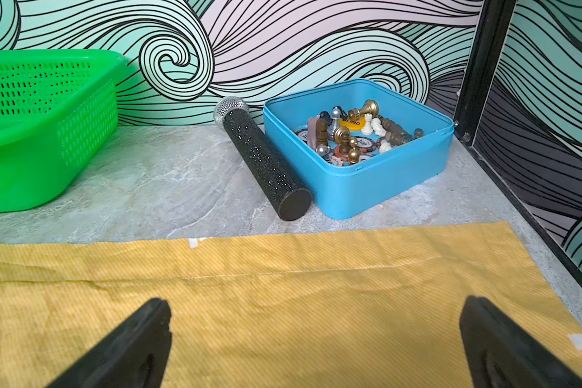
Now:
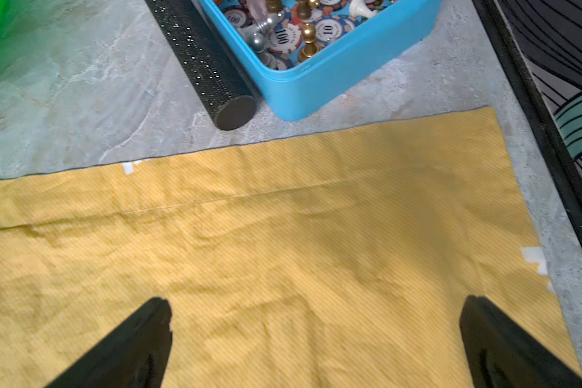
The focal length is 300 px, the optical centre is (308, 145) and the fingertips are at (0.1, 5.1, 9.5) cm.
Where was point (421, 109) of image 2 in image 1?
[447, 219]
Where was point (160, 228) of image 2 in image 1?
[218, 292]
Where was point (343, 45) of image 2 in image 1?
[384, 158]
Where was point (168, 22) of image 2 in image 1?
[244, 141]
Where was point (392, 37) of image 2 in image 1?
[417, 162]
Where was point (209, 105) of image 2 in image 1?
[274, 195]
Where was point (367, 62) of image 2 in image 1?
[399, 180]
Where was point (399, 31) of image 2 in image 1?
[422, 158]
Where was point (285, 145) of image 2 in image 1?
[334, 235]
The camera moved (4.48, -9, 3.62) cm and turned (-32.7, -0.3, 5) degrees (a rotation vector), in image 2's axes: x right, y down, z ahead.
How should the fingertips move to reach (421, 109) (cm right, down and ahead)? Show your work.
In image 1: (447, 219)
Lens distortion: small, but non-square pixels can throw off triangulation
Estimated depth ~ 25.9 cm
Right of the camera ~ 9.8 cm
Down from the camera ~ -2.9 cm
From the fingertips = (right, down, depth) - fingertips = (9.8, -2.9, 25.9) - (0.1, 5.1, 9.5) = (9.7, -8.0, 16.4) cm
Would the fingertips close on that exact spot? no
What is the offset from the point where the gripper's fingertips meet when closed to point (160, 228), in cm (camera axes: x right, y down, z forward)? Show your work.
In image 1: (218, 292)
Lens distortion: small
Without the rotation = (218, 292) rotated by (32.7, 0.3, -5) degrees = (233, 117)
Disparity in y = 117 - 228 = -111 px
Pixels from centre = 117 - 145 = -28 px
Depth = (focal length * move down - pixels from centre * move ahead) / disparity = (300 * (-9) - (-28) * 3.62) / (-111) = (-2700 - (-101.36)) / (-111) = -2598.64 / (-111) = 23.4 cm
Right of the camera ~ -11.6 cm
Down from the camera ~ 6.0 cm
From the fingertips = (right, down, depth) - fingertips = (-11.6, 6.0, 23.4) - (0.1, 5.1, 9.5) = (-11.7, 0.9, 13.9) cm
Would the fingertips close on that exact spot? no
